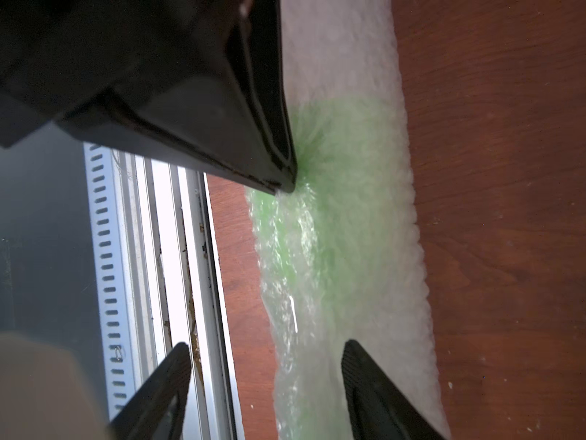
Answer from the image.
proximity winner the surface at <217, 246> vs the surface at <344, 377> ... surface at <344, 377>
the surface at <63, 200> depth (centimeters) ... 25.6
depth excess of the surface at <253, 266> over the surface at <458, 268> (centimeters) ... 3.7
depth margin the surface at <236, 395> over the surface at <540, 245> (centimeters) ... 5.7
